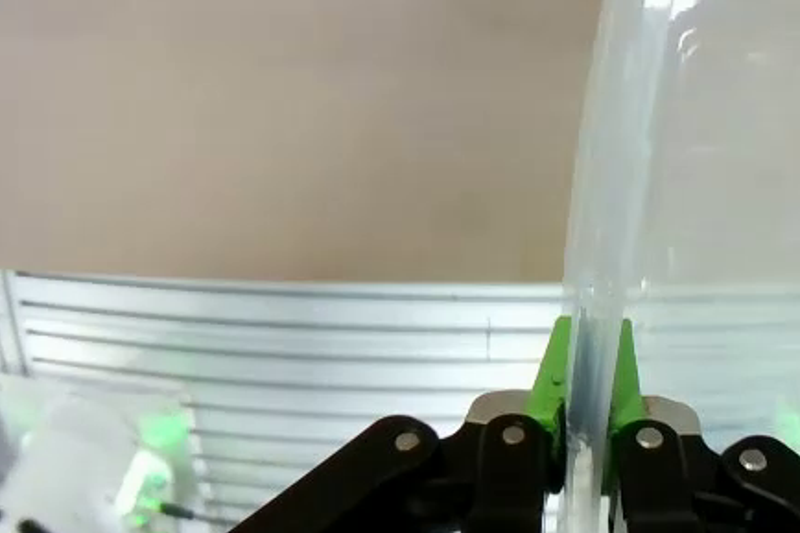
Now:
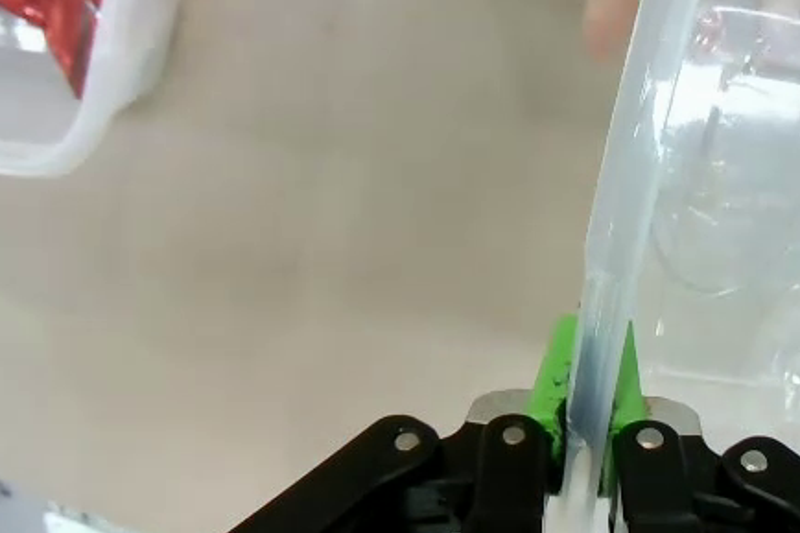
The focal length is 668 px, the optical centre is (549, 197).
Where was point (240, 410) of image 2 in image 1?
[92, 77]
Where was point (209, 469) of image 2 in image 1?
[71, 157]
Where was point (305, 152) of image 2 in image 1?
out of view
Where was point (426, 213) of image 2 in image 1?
out of view
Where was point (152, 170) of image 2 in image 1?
out of view
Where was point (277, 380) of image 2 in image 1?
[118, 34]
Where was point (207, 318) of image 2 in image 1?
out of view
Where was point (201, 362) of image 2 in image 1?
[61, 38]
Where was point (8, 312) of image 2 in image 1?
out of view
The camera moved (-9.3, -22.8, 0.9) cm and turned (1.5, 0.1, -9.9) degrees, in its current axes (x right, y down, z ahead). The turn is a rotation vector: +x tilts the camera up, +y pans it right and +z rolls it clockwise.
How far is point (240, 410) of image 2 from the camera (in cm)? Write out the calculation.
Match in image 1: (92, 77)
Lens distortion: too large to triangulate
Depth by eye ≈ 32.9 cm
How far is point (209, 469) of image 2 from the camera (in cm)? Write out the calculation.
Match in image 1: (71, 157)
Lens distortion: too large to triangulate
Depth by eye ≈ 33.7 cm
